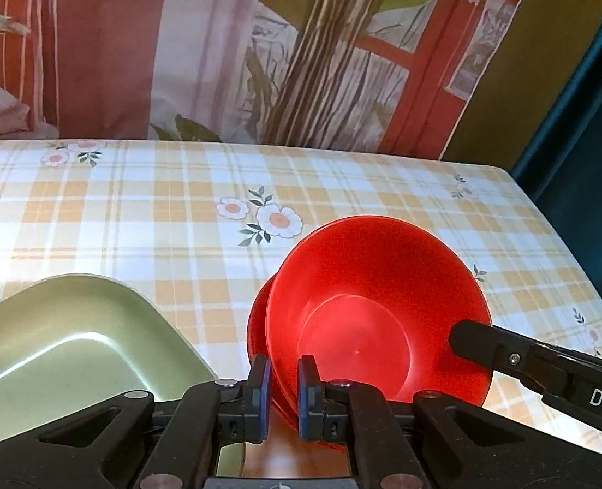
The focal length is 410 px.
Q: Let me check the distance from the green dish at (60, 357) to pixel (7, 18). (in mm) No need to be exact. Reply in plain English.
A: The Euclidean distance from the green dish at (60, 357) to pixel (7, 18) measures 323 mm.
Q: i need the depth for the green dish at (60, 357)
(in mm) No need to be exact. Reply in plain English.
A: Seen from the camera, the green dish at (60, 357) lies at a depth of 182 mm.
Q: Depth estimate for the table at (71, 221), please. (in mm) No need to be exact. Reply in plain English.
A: The table at (71, 221) sits 253 mm from the camera.
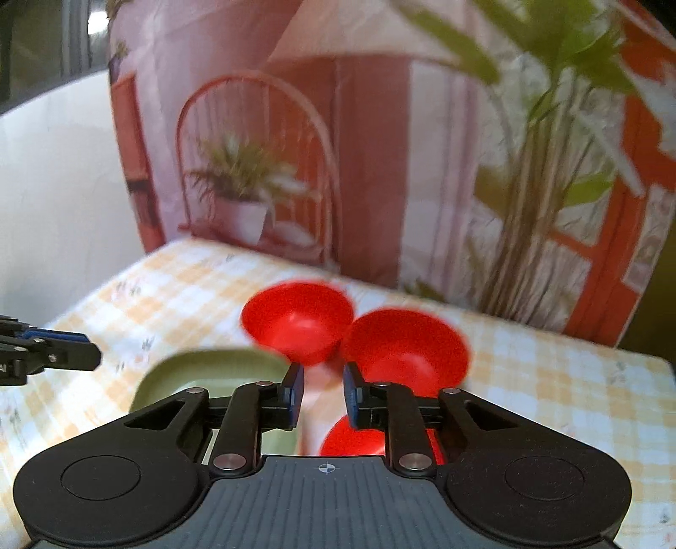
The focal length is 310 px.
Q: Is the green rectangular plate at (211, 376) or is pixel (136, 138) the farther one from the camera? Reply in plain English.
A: Of the green rectangular plate at (211, 376) and pixel (136, 138), the one farther from the camera is pixel (136, 138).
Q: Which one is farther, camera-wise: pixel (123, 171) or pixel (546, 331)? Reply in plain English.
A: Of pixel (123, 171) and pixel (546, 331), the more distant from the viewpoint is pixel (123, 171).
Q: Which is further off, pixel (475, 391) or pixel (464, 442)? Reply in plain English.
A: When pixel (475, 391) and pixel (464, 442) are compared by camera distance, the farther is pixel (475, 391).
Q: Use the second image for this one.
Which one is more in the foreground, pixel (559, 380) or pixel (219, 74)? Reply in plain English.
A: When pixel (559, 380) and pixel (219, 74) are compared by distance to the camera, the closer is pixel (559, 380).
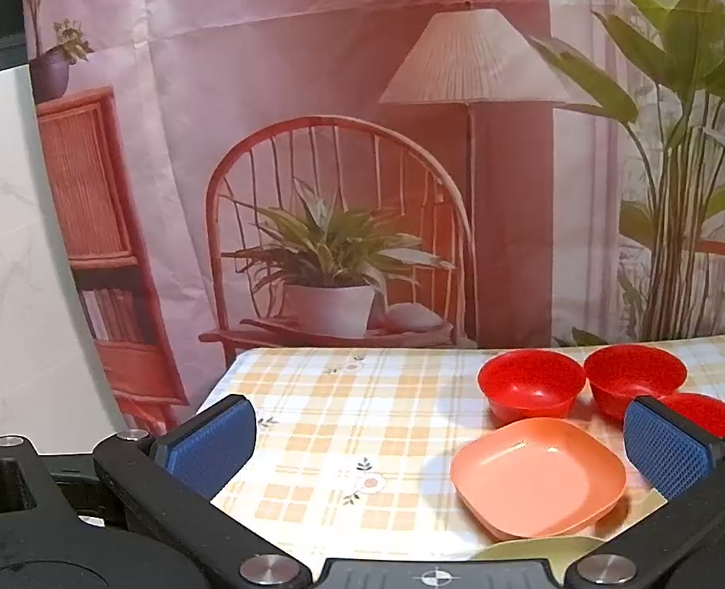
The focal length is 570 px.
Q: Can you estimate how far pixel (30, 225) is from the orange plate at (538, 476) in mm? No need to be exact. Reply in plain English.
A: Measured point to point, the orange plate at (538, 476) and pixel (30, 225) are 983 mm apart.
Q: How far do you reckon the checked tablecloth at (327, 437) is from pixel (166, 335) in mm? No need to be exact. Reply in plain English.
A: The distance of the checked tablecloth at (327, 437) from pixel (166, 335) is about 459 mm.
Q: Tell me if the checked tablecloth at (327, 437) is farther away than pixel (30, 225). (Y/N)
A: N
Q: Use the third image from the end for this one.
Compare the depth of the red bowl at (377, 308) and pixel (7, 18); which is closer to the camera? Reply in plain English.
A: Of the red bowl at (377, 308) and pixel (7, 18), the lower depth value goes to the red bowl at (377, 308).
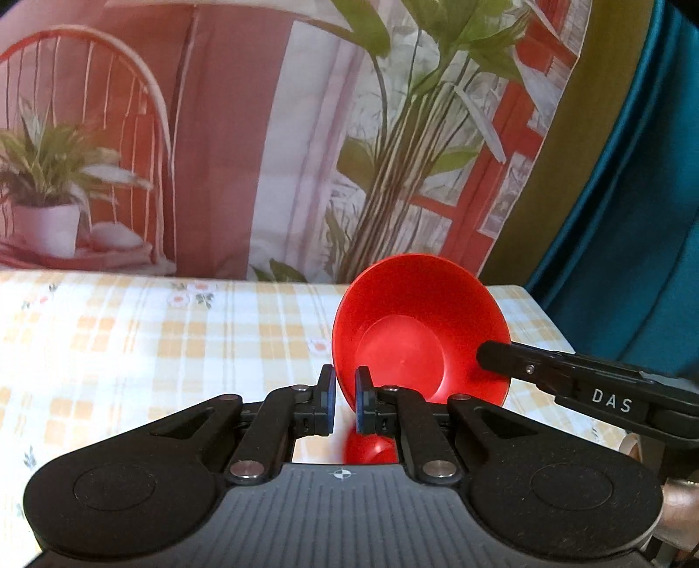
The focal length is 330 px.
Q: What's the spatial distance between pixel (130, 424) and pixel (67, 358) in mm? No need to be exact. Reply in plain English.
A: The direct distance between pixel (130, 424) and pixel (67, 358) works out to 100 mm.
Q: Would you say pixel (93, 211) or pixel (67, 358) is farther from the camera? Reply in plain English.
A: Depth comparison of pixel (93, 211) and pixel (67, 358): the farther is pixel (93, 211).
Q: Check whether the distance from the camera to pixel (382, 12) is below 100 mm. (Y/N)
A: N
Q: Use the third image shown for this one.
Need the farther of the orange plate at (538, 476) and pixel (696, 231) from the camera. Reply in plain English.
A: Between the orange plate at (538, 476) and pixel (696, 231), the object deeper in the scene is pixel (696, 231).
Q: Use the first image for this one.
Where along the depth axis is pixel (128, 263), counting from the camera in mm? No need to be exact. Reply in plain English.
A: The z-distance from the camera to pixel (128, 263) is 245 mm.
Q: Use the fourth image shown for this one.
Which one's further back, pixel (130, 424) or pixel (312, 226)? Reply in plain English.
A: Of pixel (130, 424) and pixel (312, 226), the more distant from the viewpoint is pixel (312, 226).
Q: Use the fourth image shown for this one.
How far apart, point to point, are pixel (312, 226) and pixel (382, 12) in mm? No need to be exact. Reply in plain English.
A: In the real scene, pixel (312, 226) and pixel (382, 12) are separated by 274 mm, point to point.
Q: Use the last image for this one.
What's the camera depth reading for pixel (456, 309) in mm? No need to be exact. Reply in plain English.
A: The distance from the camera to pixel (456, 309) is 212 mm.
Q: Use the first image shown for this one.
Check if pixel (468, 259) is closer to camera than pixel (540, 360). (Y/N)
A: N
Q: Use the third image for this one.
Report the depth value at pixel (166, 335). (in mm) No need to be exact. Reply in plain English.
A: Seen from the camera, pixel (166, 335) lies at a depth of 935 mm.
